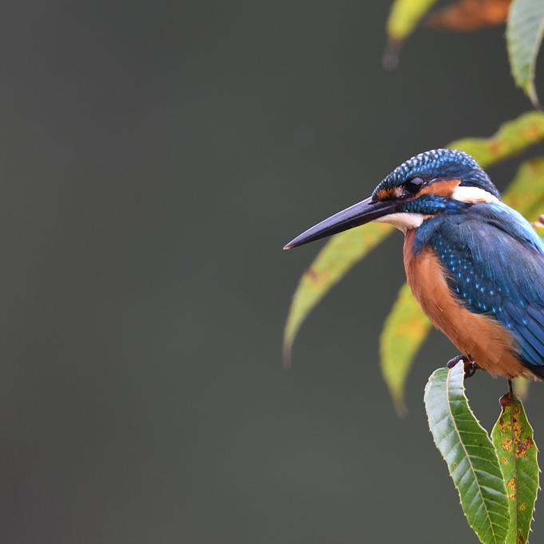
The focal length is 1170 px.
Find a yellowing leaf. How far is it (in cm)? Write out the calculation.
Pixel: (329, 273)
Endpoints: (283, 360), (371, 223)
Apparent span = √((371 − 283)² + (360 − 223)²) = 163 px
Real span ≈ 7.4 cm
Depth = focal length × real span / apparent span = 1170 × 7.4 / 163 = 53.1 cm
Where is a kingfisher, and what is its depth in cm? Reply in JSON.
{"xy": [479, 272], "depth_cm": 44.2}
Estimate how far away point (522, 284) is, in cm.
43.7
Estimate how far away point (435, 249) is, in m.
0.456
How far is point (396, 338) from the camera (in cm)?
55.1
